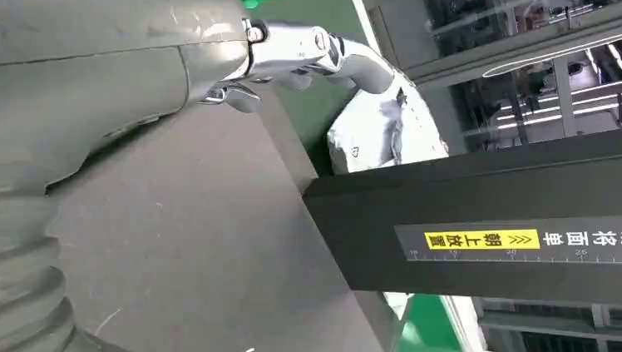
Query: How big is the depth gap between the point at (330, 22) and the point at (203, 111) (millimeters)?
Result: 284
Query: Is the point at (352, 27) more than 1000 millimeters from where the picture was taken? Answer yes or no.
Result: No
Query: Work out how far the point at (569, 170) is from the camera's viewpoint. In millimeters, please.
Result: 281
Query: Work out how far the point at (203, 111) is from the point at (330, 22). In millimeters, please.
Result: 371
